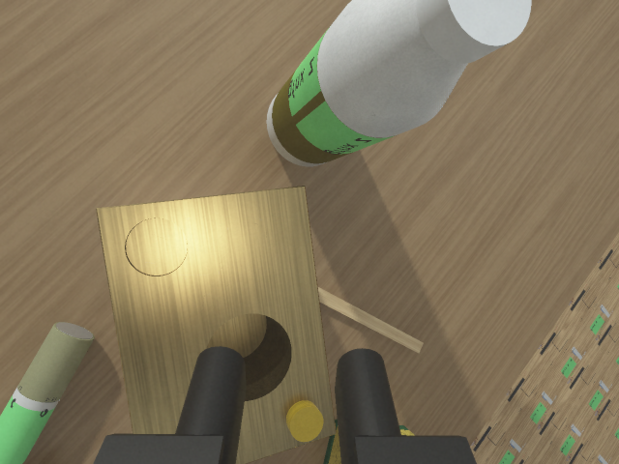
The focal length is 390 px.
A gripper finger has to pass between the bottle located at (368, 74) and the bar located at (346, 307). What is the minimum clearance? About 7.3 centimeters.
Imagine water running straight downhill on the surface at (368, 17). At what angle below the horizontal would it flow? About 66°.
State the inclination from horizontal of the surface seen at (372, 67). About 65°.
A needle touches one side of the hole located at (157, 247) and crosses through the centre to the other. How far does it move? About 2.5 centimeters.
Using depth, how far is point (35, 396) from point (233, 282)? About 12.0 centimeters.
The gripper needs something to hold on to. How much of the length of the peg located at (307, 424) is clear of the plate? About 0.7 centimeters.
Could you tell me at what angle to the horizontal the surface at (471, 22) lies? About 0°.
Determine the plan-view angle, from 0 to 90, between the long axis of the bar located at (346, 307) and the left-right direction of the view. About 29°.
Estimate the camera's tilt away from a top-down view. About 19°.
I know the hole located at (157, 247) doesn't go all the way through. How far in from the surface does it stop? About 0.4 centimeters.
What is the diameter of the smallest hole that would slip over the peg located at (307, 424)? About 1.7 centimeters.
